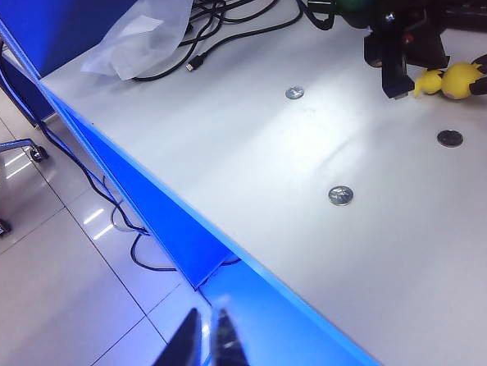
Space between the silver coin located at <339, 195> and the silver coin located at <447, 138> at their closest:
3 inches
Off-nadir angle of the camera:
40 deg
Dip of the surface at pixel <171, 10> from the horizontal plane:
33 deg
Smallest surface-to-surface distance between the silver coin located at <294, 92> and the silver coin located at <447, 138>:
5 inches
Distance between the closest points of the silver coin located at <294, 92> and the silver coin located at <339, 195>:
5 inches
